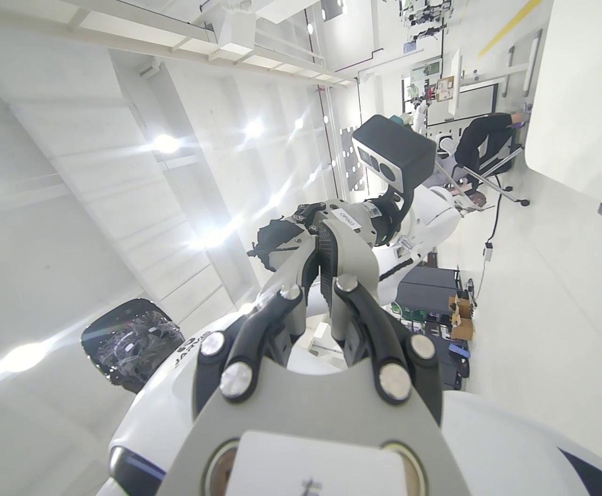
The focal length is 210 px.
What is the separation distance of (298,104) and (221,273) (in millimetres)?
4742

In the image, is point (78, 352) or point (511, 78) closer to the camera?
point (511, 78)

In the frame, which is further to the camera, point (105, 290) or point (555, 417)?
point (105, 290)

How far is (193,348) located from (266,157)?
523.2 centimetres

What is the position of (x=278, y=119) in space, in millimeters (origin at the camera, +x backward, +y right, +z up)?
(-5202, -1018, 2819)

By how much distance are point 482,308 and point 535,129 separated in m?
3.659

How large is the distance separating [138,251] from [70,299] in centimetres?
108.1

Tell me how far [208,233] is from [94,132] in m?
2.305

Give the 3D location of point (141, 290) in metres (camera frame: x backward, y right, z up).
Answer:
(-3.941, -3.340, -1.100)

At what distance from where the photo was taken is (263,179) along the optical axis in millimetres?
5132

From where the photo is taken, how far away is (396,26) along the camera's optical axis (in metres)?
4.938

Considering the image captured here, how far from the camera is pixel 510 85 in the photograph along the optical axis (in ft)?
7.134

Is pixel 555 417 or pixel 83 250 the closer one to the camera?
pixel 555 417

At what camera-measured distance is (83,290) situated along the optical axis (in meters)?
3.384

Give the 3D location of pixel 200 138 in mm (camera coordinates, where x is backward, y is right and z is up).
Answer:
(-3990, -2261, 1792)

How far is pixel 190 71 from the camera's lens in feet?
12.332

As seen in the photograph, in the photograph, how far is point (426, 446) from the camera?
0.163 feet

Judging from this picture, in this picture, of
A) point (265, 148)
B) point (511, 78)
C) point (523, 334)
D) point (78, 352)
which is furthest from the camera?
point (265, 148)

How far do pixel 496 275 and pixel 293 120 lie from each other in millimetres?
5355

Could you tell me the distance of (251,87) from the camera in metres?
4.645

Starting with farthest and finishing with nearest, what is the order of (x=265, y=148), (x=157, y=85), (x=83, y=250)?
(x=265, y=148)
(x=157, y=85)
(x=83, y=250)

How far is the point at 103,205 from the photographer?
3325 mm

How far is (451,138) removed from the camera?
100.31 inches
